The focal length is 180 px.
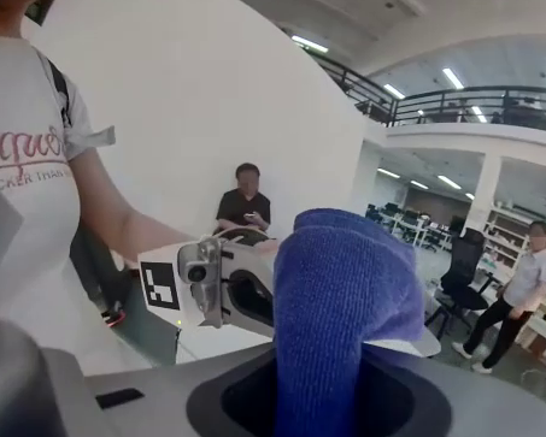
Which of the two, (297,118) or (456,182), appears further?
(456,182)

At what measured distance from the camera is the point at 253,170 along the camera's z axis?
153.4 cm

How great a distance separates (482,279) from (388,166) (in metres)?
4.695

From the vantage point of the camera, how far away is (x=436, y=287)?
6.538 ft

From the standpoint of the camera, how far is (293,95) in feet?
5.532

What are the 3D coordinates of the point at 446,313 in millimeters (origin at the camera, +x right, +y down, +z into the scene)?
(1050, 560, 687)

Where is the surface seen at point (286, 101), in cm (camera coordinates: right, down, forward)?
(8.2, -114.0, 168.9)

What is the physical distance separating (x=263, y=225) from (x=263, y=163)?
0.617 meters

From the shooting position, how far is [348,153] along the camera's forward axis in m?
1.972

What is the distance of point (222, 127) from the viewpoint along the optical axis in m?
1.627

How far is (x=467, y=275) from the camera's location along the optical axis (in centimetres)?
124.3

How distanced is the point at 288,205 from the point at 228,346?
1.621m

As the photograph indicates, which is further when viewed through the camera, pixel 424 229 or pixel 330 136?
pixel 424 229

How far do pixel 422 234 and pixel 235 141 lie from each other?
6.148m

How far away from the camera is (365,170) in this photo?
16.937ft

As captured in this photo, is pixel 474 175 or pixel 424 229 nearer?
pixel 474 175

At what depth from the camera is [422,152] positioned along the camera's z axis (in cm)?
305.9
